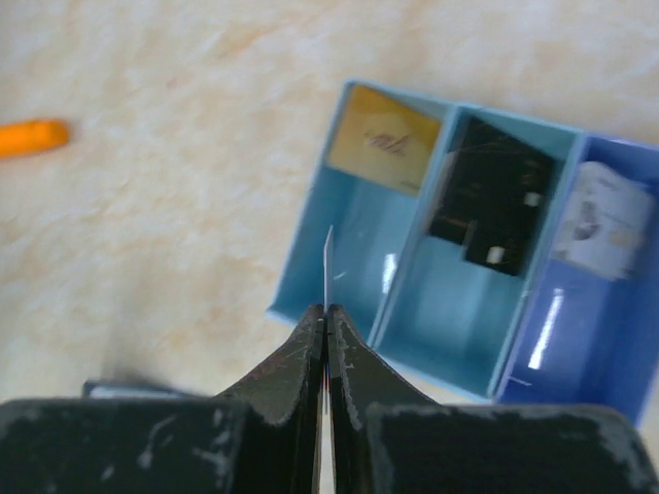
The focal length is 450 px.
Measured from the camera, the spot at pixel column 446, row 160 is 0.275m away.
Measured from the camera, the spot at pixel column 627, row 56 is 0.306m away.
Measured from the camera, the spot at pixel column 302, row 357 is 0.095m away.
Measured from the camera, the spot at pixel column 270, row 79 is 0.389m away.
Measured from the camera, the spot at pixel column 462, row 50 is 0.340m away.
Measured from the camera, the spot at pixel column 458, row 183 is 0.281m away.
